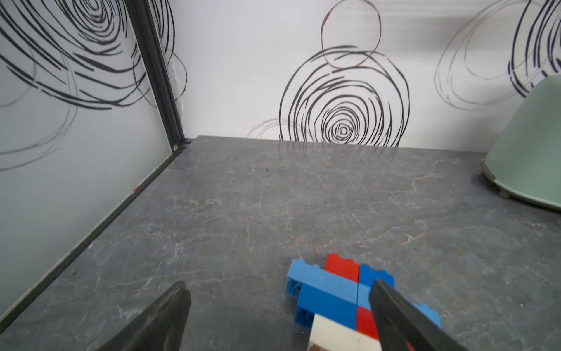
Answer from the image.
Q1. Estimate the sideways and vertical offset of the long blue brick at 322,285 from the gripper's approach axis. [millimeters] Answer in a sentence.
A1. To center the long blue brick at 322,285 on the tool axis, the gripper moves 39 mm to the right and 70 mm down.

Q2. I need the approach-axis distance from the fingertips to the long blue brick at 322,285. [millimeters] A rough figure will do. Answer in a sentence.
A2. Only counting the approach direction, the long blue brick at 322,285 is forward of the fingertip plane by 52 mm.

